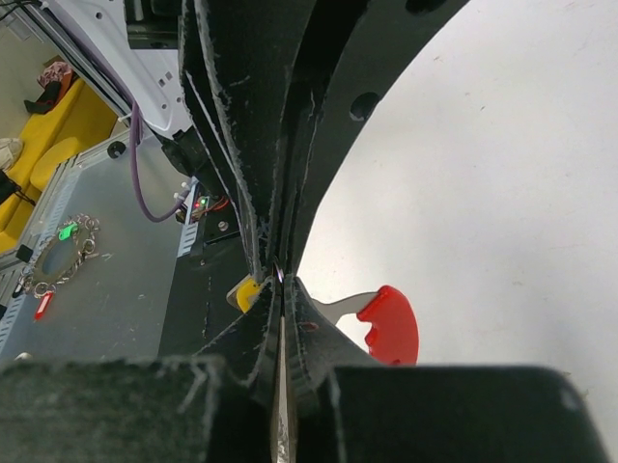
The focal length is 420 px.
<question>Guess how far the surface at (232, 218) is from the lens.</question>
<answer>55.9 centimeters.</answer>
<question>Compute the depth of the surface at (280, 118) in camera coordinates.</question>
<answer>10.6 centimeters.</answer>
<question>What's the camera depth reading for the surface at (5, 233)?</question>
<answer>209.5 centimeters.</answer>
